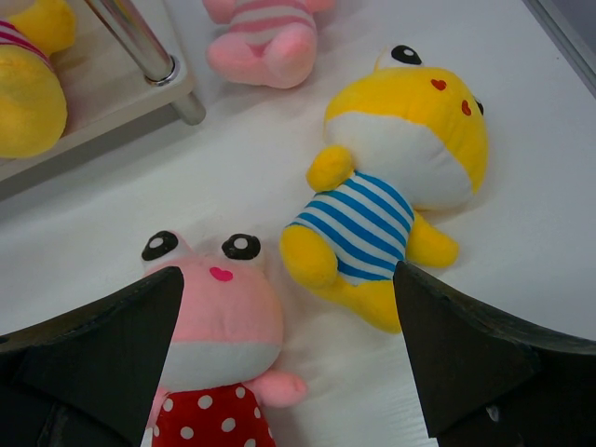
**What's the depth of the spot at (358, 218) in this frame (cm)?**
Roughly 23.0 cm from the viewpoint.

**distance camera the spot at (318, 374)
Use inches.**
10.9 in or so.

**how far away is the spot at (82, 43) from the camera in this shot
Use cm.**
Looks like 31.7 cm.

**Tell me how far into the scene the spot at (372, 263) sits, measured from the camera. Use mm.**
Somewhere near 232 mm.

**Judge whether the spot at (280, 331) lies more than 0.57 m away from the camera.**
no

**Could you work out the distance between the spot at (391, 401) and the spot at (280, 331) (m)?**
0.099 m

